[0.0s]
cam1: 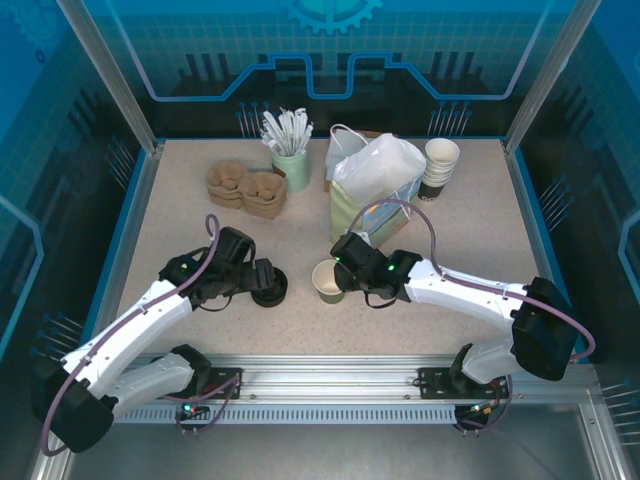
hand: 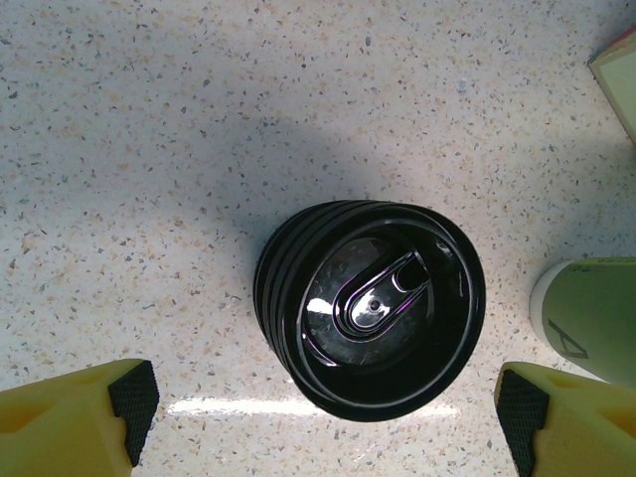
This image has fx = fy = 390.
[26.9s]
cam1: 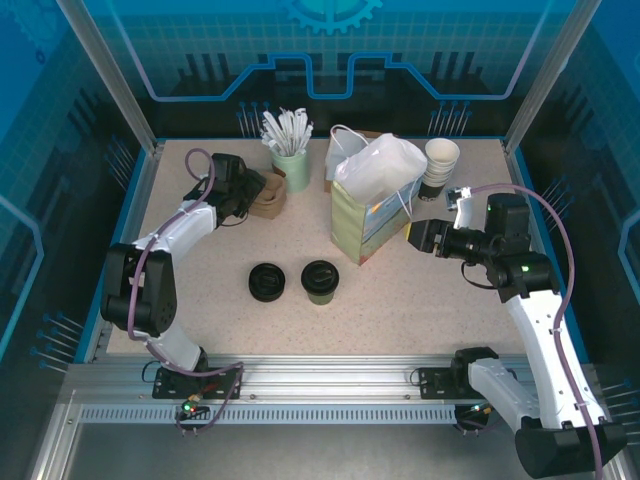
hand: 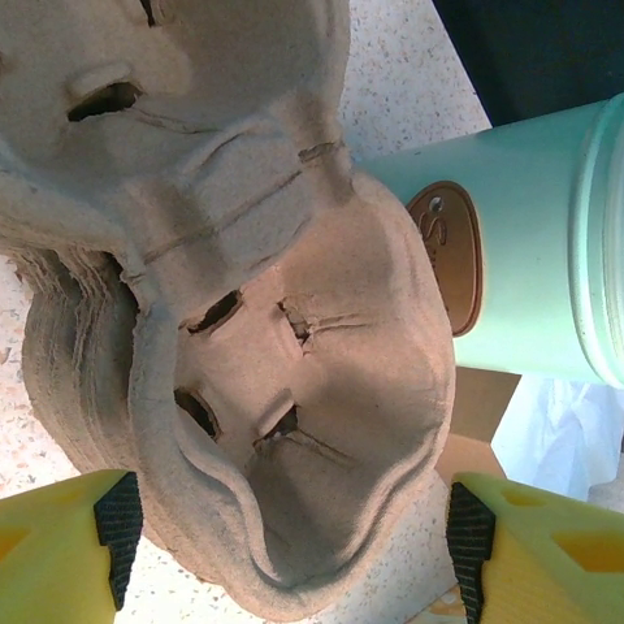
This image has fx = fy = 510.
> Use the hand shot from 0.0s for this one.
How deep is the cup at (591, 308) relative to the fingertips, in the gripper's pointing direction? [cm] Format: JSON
{"estimate_cm": 9.7}
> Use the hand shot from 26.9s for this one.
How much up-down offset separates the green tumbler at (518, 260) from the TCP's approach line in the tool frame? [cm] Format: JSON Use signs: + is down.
{"down_cm": -1.2}
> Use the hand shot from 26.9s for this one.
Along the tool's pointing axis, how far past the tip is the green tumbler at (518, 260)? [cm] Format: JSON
{"estimate_cm": 8.9}
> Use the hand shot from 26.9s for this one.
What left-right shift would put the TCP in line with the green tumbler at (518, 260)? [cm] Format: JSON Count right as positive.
{"right_cm": 7.4}
